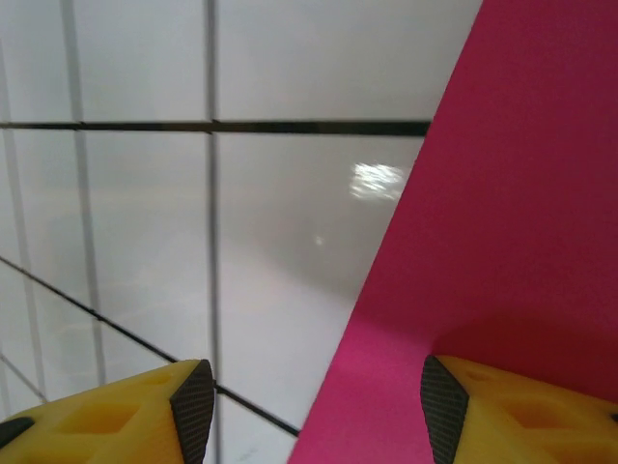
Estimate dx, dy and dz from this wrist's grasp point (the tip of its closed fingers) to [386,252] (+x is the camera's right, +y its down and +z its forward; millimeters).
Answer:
(18, -30, 4)

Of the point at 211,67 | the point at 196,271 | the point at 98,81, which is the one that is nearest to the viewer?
the point at 211,67

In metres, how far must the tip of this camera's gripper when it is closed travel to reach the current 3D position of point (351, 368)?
0.020

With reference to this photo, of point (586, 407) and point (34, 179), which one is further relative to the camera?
point (34, 179)

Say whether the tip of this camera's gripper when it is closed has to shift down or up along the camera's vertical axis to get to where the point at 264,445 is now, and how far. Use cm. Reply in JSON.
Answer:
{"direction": "down", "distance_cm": 4.3}

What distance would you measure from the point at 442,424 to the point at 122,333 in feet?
0.556

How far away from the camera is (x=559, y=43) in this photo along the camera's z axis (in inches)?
2.73

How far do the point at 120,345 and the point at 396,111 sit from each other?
0.600 ft

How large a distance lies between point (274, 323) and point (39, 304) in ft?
0.736

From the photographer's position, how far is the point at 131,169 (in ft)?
0.538

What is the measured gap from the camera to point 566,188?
72 millimetres

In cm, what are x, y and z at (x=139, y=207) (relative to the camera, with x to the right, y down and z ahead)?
(-7.4, -1.3, 16.5)

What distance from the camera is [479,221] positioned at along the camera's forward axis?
0.082m

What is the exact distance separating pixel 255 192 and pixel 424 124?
57 mm

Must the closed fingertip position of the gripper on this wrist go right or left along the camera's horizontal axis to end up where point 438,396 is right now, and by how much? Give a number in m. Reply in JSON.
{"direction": "right", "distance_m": 0.026}

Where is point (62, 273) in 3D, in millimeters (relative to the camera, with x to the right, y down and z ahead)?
(-150, 22, 230)

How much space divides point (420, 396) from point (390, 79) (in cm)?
7.8

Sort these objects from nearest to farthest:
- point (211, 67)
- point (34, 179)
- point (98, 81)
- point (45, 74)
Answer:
point (211, 67) < point (98, 81) < point (45, 74) < point (34, 179)

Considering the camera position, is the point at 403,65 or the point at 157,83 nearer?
the point at 403,65

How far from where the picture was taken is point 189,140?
138 mm

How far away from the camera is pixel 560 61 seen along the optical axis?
69 millimetres

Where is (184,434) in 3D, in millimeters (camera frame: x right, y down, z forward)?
(-25, 40, 76)

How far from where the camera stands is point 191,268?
0.491ft

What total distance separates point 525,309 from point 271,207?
0.241 feet

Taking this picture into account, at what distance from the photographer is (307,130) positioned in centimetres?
10.6

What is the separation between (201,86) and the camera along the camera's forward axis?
0.129 meters
